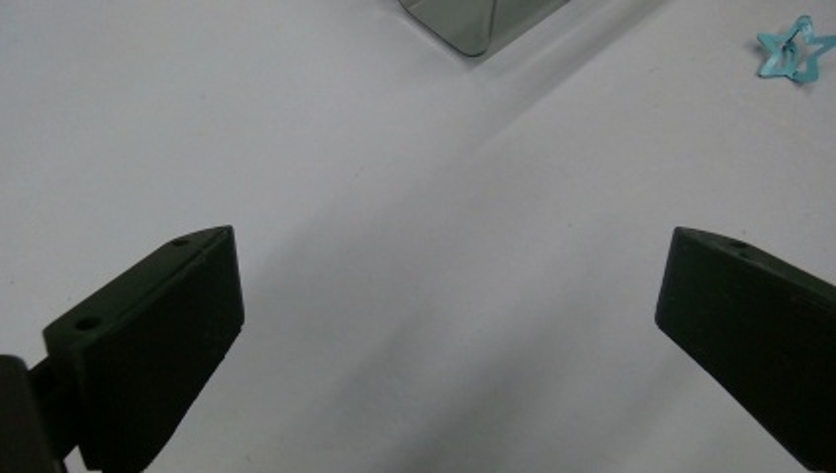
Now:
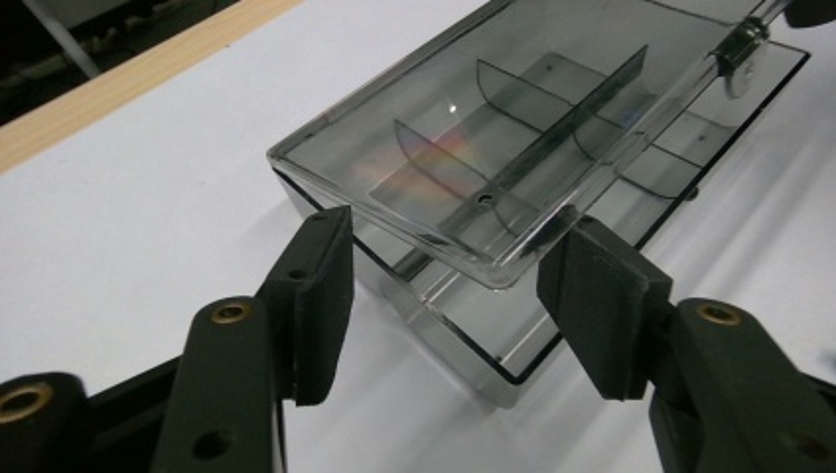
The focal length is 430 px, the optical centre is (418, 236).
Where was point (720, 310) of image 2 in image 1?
on the gripper
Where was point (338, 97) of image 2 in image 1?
out of view
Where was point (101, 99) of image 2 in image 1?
out of view
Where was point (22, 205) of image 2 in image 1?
out of view
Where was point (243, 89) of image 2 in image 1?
out of view
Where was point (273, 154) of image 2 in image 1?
out of view
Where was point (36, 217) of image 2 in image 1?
out of view
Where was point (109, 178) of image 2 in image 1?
out of view
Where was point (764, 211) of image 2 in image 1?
out of view
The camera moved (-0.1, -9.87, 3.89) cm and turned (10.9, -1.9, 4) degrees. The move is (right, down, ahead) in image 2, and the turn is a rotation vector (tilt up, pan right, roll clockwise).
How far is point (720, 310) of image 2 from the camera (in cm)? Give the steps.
In image 1: it moves with the camera, so can't triangulate
Estimated depth ~ 7.0 cm
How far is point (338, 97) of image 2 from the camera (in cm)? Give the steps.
In image 1: out of view, so can't triangulate
Estimated depth ~ 26.1 cm
